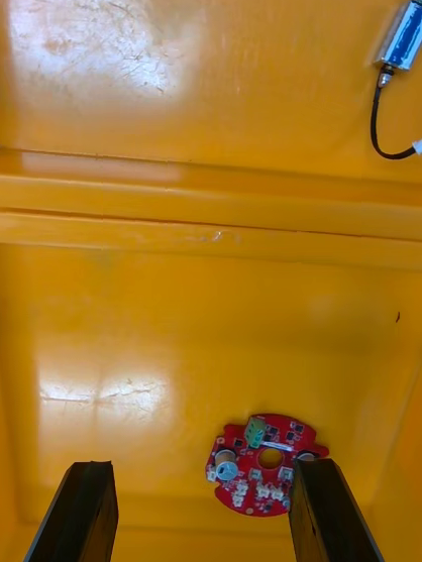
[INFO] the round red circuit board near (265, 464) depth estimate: 307 millimetres
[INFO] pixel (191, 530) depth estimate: 338 millimetres
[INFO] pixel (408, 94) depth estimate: 220 millimetres
